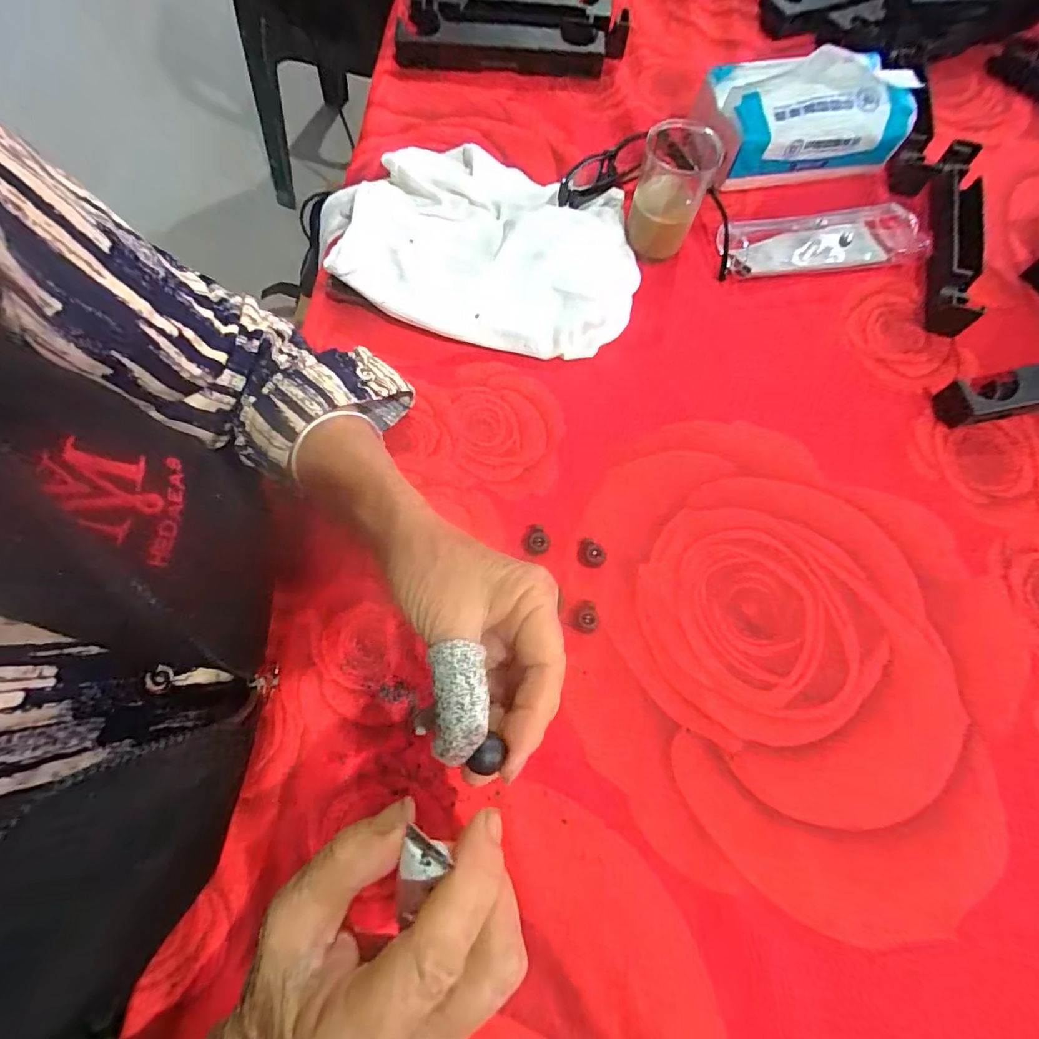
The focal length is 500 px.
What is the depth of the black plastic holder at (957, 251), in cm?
41.5
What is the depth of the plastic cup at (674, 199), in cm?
38.8
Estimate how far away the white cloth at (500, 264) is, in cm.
39.1
